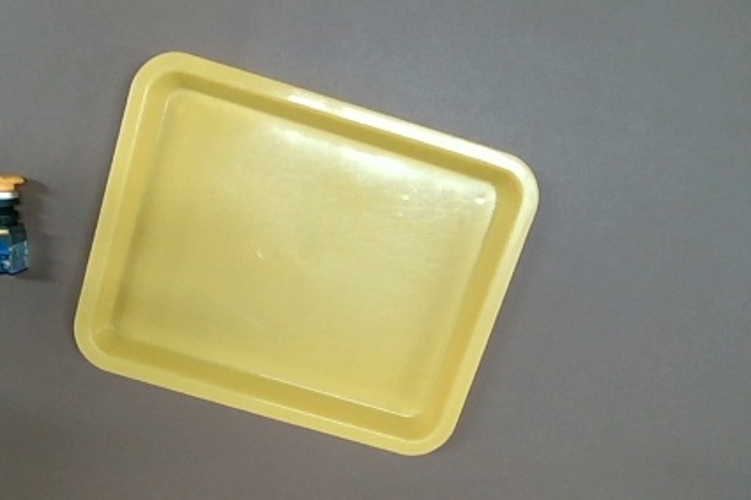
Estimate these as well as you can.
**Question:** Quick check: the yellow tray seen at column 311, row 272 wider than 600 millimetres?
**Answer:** No

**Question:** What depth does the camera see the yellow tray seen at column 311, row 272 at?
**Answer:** ~579 millimetres

